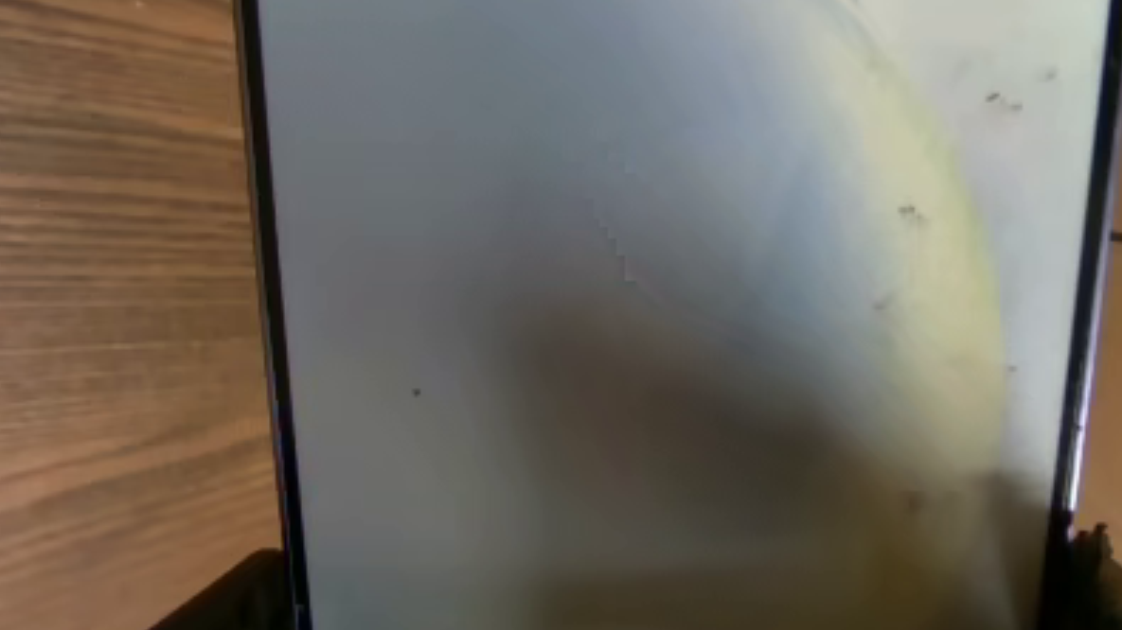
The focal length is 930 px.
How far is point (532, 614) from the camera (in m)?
0.091
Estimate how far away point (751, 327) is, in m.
0.084
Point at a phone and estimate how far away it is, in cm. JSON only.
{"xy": [683, 15], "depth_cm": 7.7}
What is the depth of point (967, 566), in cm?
9.0
